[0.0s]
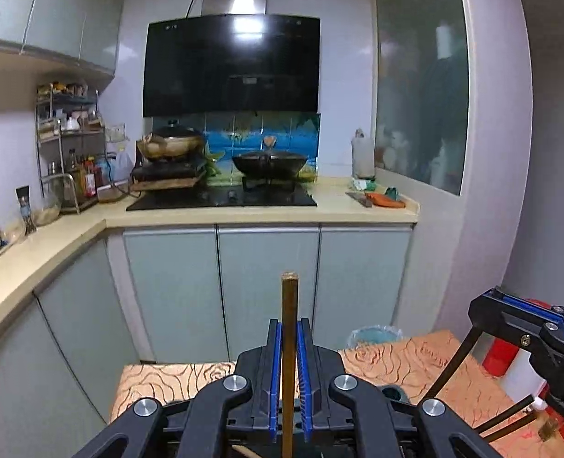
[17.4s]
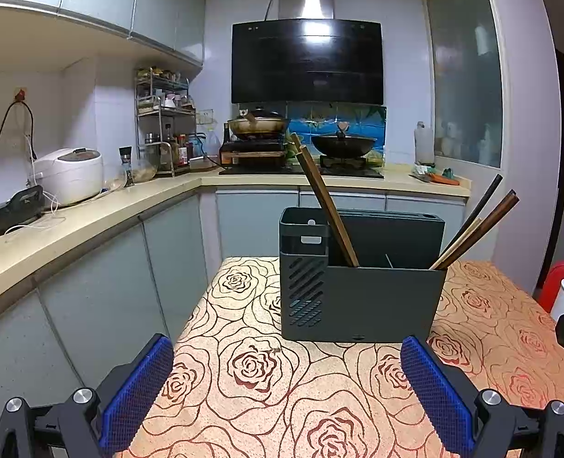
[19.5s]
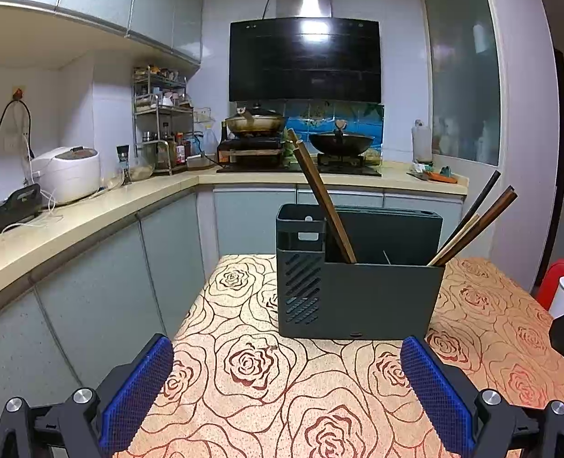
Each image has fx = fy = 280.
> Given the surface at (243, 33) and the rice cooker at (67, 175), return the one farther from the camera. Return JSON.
{"value": "surface at (243, 33)"}
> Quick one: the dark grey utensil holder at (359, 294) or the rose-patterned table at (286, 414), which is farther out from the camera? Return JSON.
{"value": "dark grey utensil holder"}
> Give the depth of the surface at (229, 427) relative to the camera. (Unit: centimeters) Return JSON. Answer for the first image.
{"value_cm": 6.1}
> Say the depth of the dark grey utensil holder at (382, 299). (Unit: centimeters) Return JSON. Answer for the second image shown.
{"value_cm": 32.5}
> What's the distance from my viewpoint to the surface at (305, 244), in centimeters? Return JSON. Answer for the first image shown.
{"value_cm": 102.7}
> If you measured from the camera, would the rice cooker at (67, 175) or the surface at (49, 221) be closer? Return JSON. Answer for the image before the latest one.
{"value": "surface at (49, 221)"}
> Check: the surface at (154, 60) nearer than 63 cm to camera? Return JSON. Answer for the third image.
{"value": false}
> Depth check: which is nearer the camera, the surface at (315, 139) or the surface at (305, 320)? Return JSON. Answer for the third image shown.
{"value": "surface at (305, 320)"}
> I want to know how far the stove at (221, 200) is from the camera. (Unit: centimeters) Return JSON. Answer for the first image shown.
{"value_cm": 108.5}
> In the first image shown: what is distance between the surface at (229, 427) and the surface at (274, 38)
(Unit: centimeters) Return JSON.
{"value_cm": 146.2}
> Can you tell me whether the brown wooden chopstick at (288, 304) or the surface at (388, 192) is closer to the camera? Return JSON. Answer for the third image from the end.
{"value": "brown wooden chopstick at (288, 304)"}
